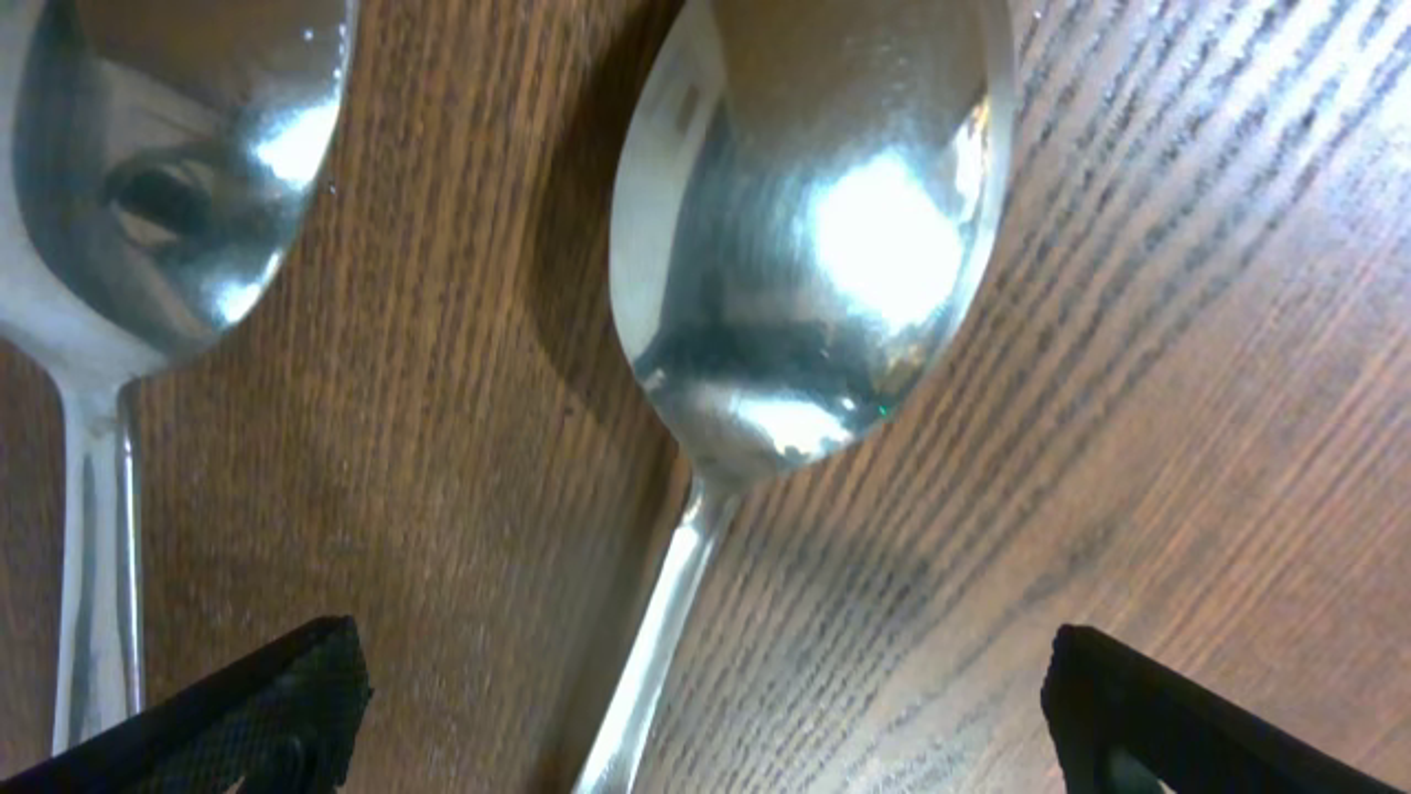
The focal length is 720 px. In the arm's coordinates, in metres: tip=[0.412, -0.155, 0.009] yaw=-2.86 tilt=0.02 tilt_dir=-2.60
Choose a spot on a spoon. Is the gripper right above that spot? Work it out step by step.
Spoon: at (173, 95)
Where the gripper would land: (696, 578)
Offset right in the image ≈ -0.052 m
Offset up in the image ≈ 0.069 m
Image right, in the arm's axes = (cos(yaw), sin(yaw)) = (cos(-2.86), sin(-2.86)) = (-0.961, -0.278)
Image up, in the arm's axes = (-sin(yaw), cos(yaw)) = (0.278, -0.961)
Move = offset right × image right + offset up × image up = -0.052 × (-0.961, -0.278) + 0.069 × (0.278, -0.961) = (0.069, -0.052) m
New position = tip + move = (0.412, -0.155) + (0.069, -0.052) = (0.481, -0.207) m
Distance to move = √(0.069² + (-0.052)²) = 0.086 m
Lined up (within 0.02 m)? 0.086 ≥ 0.02, so no
